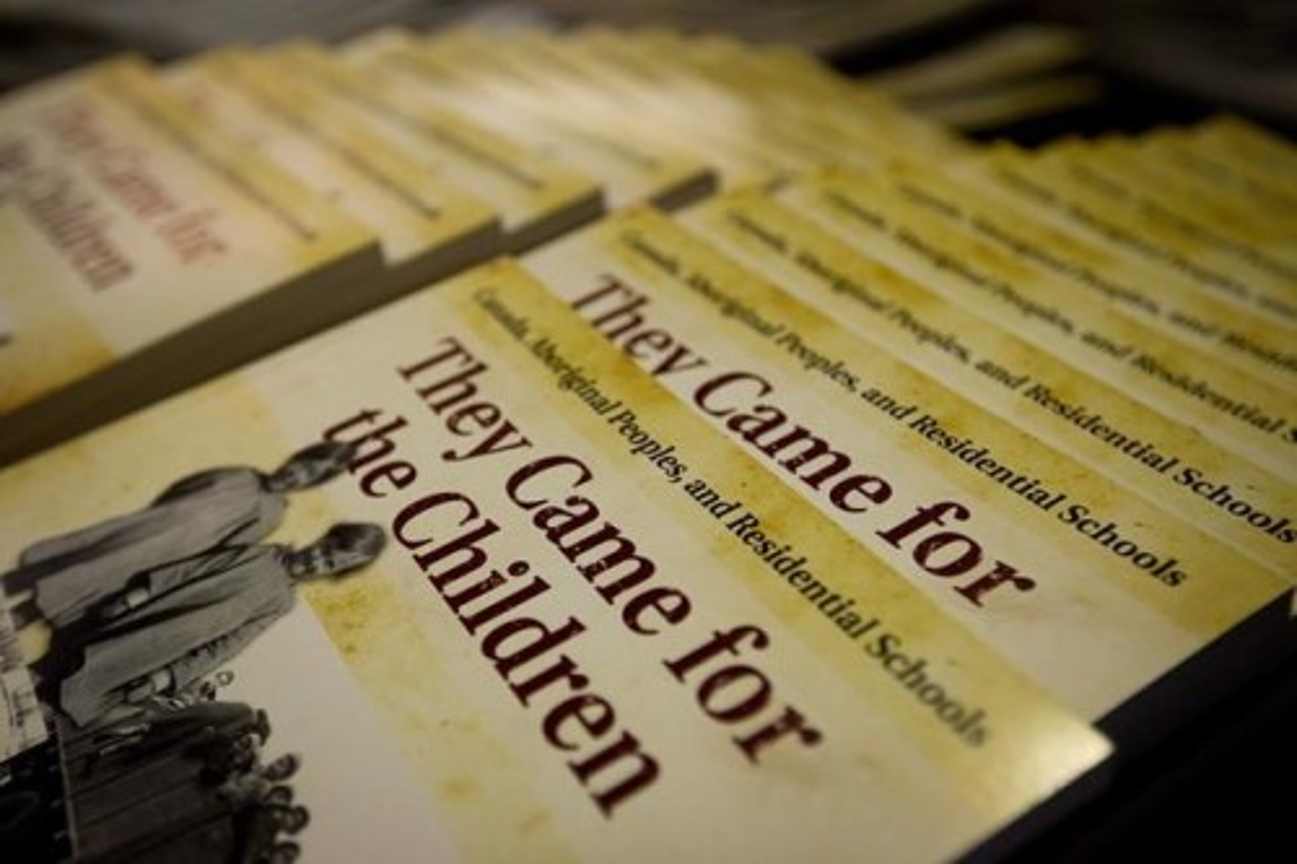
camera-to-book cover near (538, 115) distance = 35.6 inches
